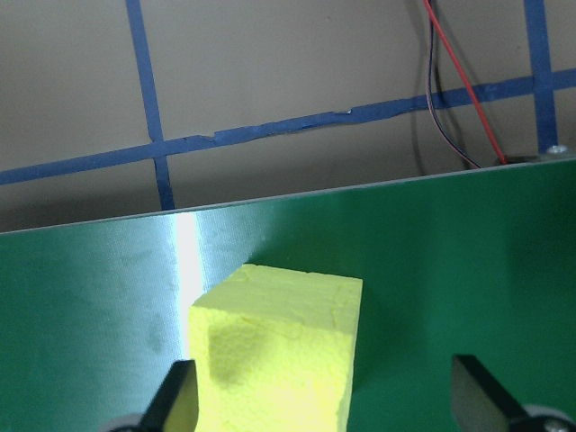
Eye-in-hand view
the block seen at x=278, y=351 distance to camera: 6.0 inches
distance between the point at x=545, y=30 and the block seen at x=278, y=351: 8.8 inches
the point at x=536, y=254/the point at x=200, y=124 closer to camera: The point at x=536, y=254
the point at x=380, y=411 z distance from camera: 7.7 inches
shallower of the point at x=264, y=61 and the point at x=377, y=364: The point at x=377, y=364
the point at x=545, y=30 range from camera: 9.0 inches
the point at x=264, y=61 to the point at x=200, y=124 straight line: 2.3 inches
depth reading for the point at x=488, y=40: 9.2 inches
